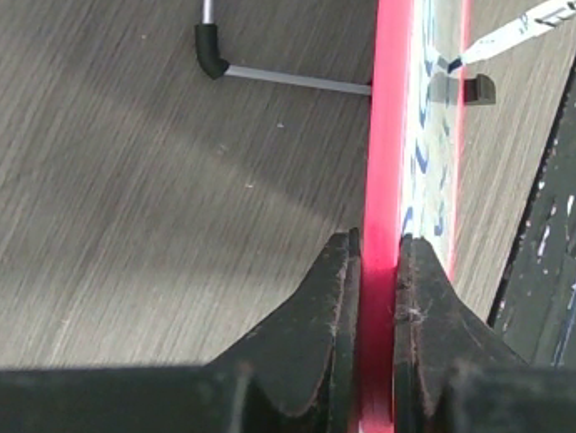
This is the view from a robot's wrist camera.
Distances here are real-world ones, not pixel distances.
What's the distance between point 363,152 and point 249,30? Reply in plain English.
Close to 8.9 centimeters.
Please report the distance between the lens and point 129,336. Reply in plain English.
The depth is 33.7 centimeters.
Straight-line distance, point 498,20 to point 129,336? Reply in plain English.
Looks like 28.0 centimeters.
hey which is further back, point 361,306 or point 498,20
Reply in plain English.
The more distant is point 498,20.
